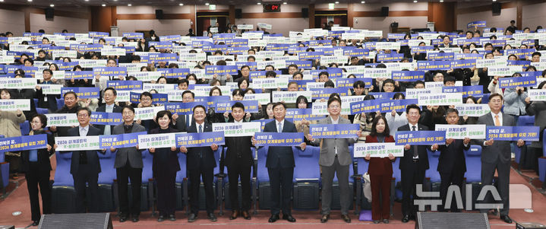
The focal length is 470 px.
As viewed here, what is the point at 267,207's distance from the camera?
704 centimetres

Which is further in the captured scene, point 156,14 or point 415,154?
point 156,14

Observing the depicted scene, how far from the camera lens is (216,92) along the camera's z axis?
27.6 feet

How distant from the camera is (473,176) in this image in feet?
23.0

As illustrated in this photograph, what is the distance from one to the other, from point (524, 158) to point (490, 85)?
94.6 inches

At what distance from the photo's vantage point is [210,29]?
22938 mm

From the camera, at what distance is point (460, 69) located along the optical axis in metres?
11.8

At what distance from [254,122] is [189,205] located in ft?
5.95

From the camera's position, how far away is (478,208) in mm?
6723

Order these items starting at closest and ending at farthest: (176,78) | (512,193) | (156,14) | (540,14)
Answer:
(512,193) < (176,78) < (540,14) < (156,14)

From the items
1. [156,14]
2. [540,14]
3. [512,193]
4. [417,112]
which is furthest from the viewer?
[156,14]

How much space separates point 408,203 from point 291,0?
2118 centimetres

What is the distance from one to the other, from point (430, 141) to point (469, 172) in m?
1.26

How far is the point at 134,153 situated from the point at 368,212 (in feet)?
11.3

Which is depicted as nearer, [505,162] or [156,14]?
[505,162]

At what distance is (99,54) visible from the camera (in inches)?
549

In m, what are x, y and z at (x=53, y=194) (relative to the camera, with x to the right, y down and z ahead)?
(-3.18, 1.16, 6.86)

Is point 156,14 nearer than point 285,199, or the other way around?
point 285,199

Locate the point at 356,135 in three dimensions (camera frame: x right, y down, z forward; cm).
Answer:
(114, 28, 645)

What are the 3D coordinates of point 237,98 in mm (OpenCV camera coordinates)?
(-617, -275, 8172)

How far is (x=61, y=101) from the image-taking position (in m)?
10.3

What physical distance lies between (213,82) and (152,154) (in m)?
3.24

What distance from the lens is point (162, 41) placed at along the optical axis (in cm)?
1675
